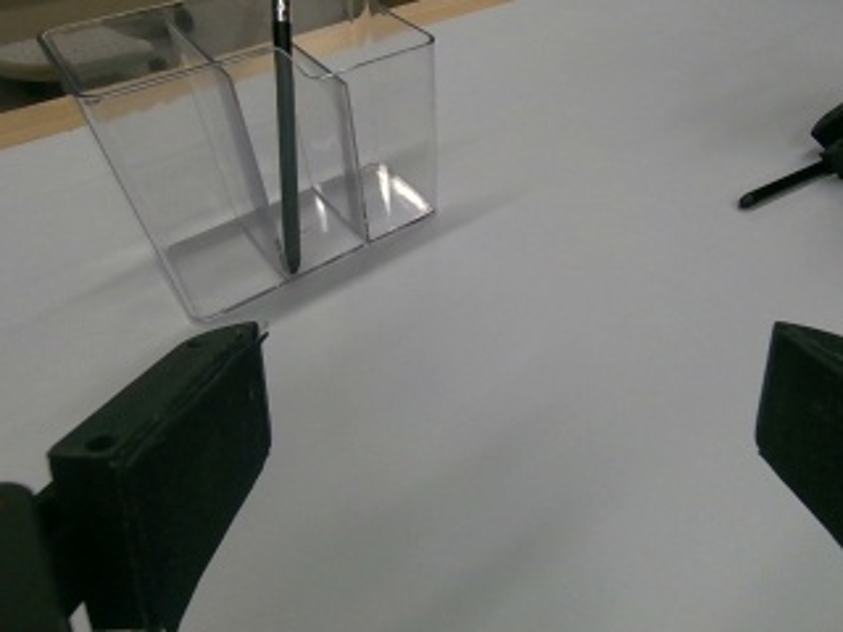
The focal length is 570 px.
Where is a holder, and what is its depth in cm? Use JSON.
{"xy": [175, 98], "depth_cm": 17.7}
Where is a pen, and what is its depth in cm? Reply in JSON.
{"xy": [291, 238], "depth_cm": 23.8}
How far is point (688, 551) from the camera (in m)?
0.175
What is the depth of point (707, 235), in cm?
27.6
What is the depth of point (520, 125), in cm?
34.5
